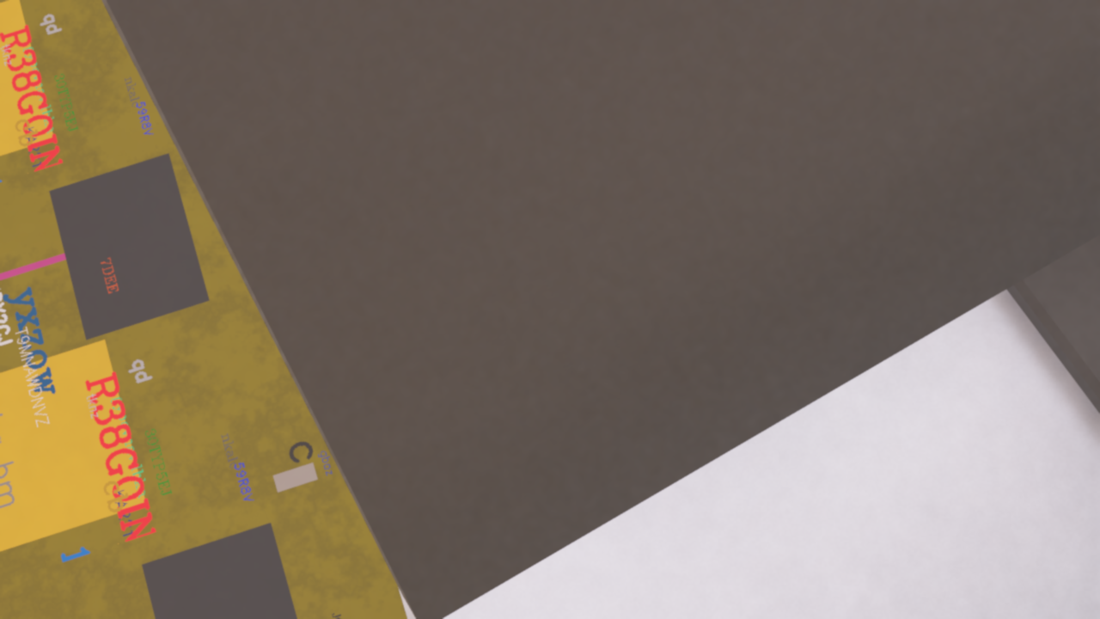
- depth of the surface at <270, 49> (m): 0.240
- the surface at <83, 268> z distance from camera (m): 1.326
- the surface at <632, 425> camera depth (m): 0.401
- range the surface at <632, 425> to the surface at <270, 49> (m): 0.175
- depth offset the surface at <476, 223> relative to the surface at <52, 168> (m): -1.054
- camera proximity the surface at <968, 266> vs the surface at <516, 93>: surface at <516, 93>
